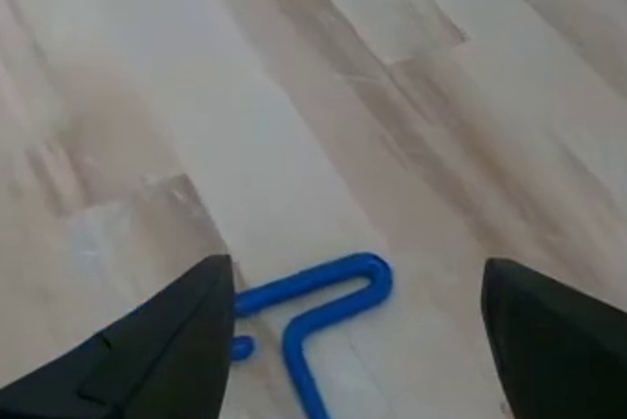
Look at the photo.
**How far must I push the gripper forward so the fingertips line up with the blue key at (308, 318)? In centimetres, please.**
That'd be 5.2 centimeters.

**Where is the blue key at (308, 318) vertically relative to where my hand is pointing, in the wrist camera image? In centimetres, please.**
Shift 4.1 centimeters down to line up.

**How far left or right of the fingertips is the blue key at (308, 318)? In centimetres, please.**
That's 1.0 centimeters to the left.

